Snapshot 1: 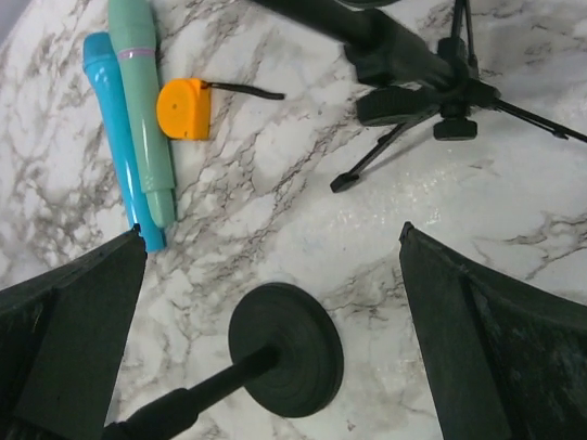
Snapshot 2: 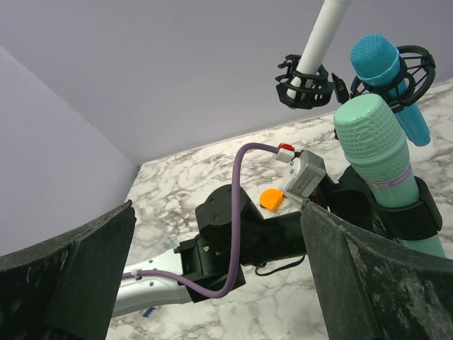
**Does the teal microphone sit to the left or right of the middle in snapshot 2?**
right

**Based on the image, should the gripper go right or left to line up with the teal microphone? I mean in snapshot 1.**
left

